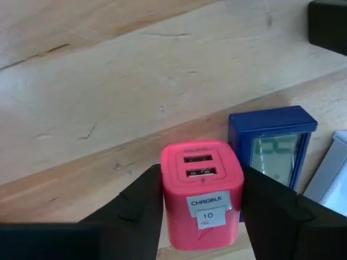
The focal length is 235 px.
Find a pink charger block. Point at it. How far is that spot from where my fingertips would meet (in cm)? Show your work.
Where the fingertips would meet: at (203, 173), depth ≈ 11.0 cm
Pink charger block: at (201, 195), depth ≈ 8.1 cm
Forward = object depth - fingertip depth = 8.1 - 11.0 = -2.9 cm
Right of the fingertips ≈ -0.3 cm
Down from the fingertips ≈ 0.3 cm
Straight-line distance = √(forward² + right² + down²) = √((-2.9)² + (-0.3)² + 0.3²) = 2.9 cm
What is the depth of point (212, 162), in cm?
9.2
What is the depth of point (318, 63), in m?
0.09
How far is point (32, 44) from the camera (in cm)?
7.4
